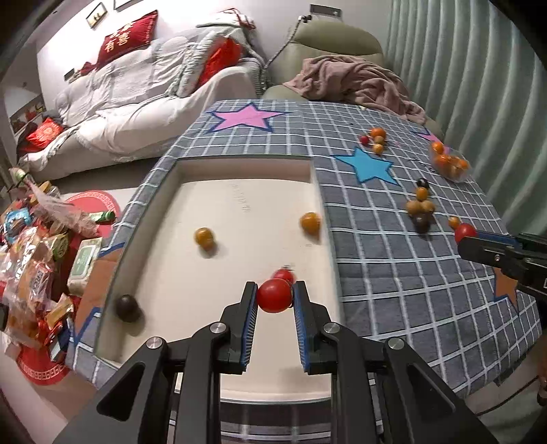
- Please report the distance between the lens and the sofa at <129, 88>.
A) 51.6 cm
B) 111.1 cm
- B) 111.1 cm
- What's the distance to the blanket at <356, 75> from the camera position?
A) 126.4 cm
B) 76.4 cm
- B) 76.4 cm
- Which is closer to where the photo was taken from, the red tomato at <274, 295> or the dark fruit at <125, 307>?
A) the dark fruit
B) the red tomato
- B) the red tomato
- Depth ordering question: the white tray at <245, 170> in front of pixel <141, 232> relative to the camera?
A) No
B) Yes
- A) No
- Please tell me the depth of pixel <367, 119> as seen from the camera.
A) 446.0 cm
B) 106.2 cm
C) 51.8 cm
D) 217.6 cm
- C) 51.8 cm
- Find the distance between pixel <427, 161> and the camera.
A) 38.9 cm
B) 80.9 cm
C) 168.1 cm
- A) 38.9 cm
